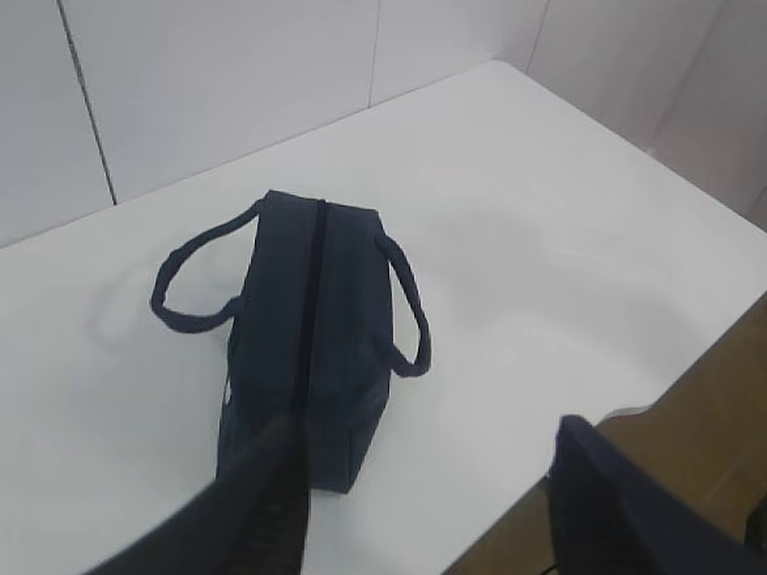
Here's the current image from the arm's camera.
The arm's lateral step to align the jaws with the lunch bag located at <315, 328> is 8.3 centimeters left.
Only counting the approach direction, the lunch bag located at <315, 328> is forward of the fingertip plane by 34.6 centimeters.
